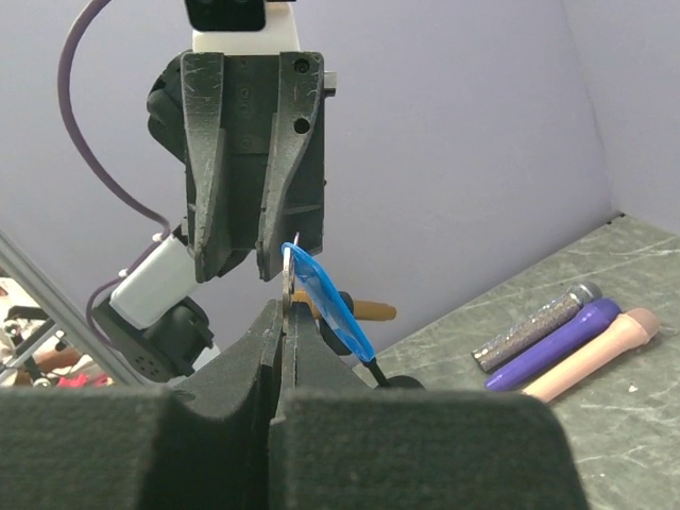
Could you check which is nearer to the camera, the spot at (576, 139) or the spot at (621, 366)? The spot at (621, 366)
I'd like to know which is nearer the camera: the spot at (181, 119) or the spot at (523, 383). The spot at (181, 119)
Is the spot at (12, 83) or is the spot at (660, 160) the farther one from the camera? The spot at (660, 160)
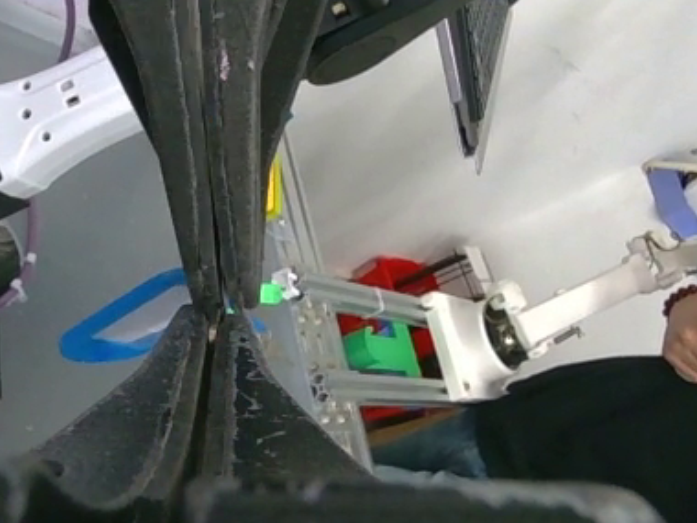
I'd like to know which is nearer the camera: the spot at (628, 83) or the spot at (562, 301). The spot at (562, 301)
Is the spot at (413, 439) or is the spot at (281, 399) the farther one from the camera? The spot at (413, 439)
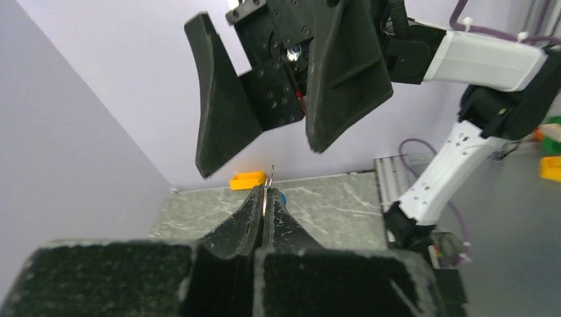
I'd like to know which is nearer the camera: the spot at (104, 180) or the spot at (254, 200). The spot at (254, 200)
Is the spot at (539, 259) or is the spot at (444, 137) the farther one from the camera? The spot at (444, 137)
